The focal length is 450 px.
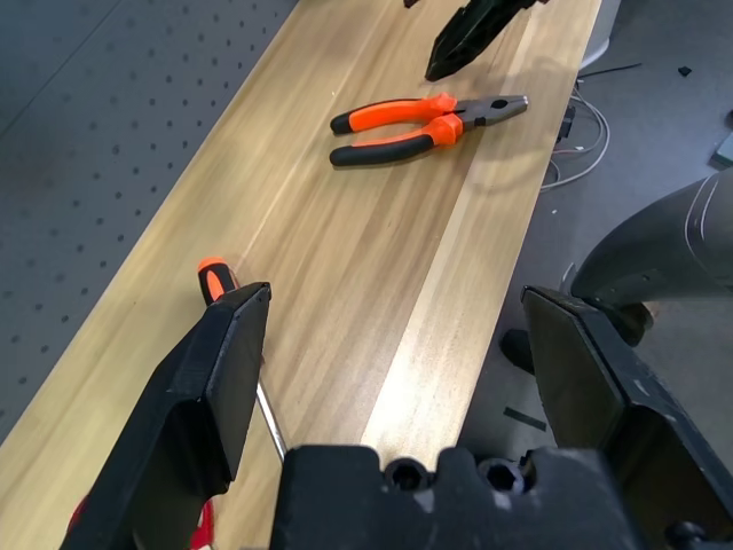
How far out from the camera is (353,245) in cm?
33.2

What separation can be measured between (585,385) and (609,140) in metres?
1.123

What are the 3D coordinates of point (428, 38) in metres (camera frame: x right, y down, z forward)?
(0.060, -0.216, 0.411)

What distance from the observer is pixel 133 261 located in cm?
36.7

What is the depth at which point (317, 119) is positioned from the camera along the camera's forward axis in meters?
0.392

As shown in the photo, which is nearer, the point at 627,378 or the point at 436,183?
the point at 627,378

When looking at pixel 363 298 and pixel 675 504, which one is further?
pixel 363 298

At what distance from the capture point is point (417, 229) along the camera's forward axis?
32.7cm

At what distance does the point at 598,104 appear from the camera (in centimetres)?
107.7

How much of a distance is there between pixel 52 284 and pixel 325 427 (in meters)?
0.218

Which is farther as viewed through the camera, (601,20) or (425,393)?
(601,20)

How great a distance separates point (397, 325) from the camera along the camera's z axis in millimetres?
298

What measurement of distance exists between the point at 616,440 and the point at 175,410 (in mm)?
79

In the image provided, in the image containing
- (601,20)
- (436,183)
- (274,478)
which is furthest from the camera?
(601,20)

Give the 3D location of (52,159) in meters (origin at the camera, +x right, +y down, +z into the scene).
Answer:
(-0.203, -0.074, 0.293)

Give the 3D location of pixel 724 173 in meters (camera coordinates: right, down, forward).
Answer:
(0.273, -0.076, 0.338)

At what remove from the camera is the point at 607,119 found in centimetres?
105.4

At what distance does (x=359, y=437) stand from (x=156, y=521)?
8.43 inches

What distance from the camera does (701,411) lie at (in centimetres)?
76.3

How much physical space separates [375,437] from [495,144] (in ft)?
0.760

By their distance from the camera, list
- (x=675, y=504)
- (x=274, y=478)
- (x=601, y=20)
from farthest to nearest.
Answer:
(x=601, y=20)
(x=274, y=478)
(x=675, y=504)

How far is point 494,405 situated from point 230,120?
0.661 m

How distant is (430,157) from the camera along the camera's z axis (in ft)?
1.157
